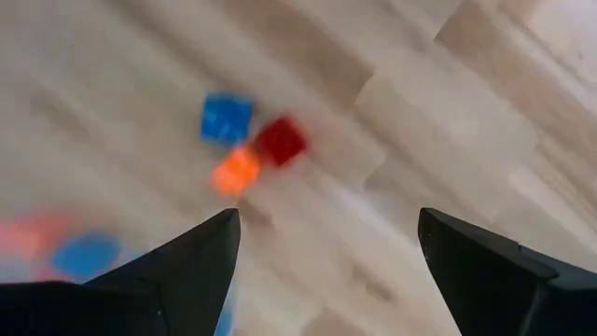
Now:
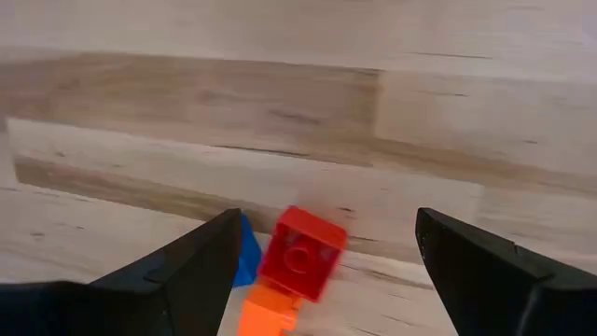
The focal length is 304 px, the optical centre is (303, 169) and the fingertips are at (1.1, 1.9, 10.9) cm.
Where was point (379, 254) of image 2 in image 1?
[319, 164]
